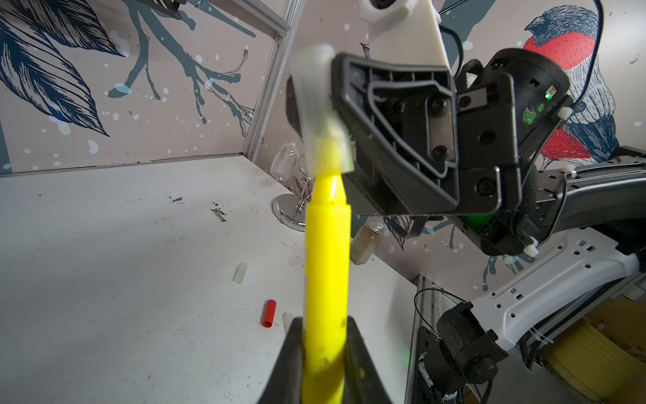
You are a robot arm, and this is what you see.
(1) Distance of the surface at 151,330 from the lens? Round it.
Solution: By my estimate, the surface at 151,330 is 11in from the camera.
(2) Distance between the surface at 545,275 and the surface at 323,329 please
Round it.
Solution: The 3D distance between the surface at 545,275 and the surface at 323,329 comes to 16in.
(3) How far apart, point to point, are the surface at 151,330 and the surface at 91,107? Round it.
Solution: The 3D distance between the surface at 151,330 and the surface at 91,107 comes to 17in.
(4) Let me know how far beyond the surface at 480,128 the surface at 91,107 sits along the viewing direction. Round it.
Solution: The range offset of the surface at 91,107 beyond the surface at 480,128 is 14in.
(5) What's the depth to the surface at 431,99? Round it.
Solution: In this image, the depth of the surface at 431,99 is roughly 4in.
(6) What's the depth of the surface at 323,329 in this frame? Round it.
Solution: The surface at 323,329 appears at a camera distance of 3in.
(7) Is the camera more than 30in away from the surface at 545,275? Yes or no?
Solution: No.
